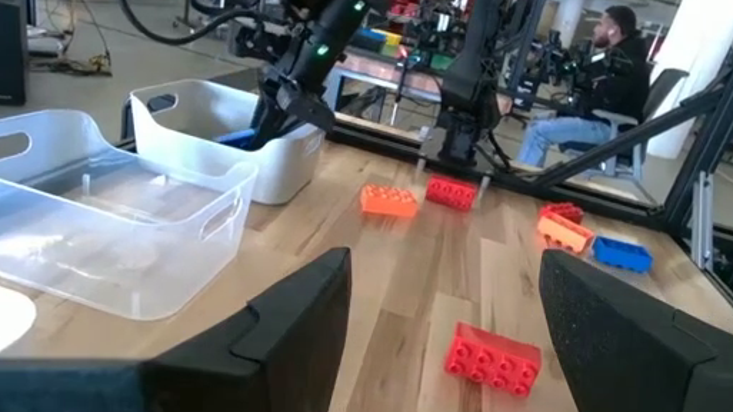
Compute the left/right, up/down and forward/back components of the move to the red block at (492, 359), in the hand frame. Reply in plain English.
Estimate: 0.045 metres to the right, 0.165 metres down and 0.167 metres forward.
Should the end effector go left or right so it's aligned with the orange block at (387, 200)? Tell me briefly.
From what I can see, left.
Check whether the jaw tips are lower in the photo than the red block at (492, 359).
No.
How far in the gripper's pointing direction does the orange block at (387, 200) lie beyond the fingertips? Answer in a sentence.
It's 0.413 metres.
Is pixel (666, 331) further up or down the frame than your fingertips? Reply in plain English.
Pixel (666, 331) is further down in the frame.
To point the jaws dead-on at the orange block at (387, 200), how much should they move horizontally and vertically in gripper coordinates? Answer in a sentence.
To line the gripper up with the orange block at (387, 200) in its own frame, it should move 0.040 metres to the left and 0.142 metres down.
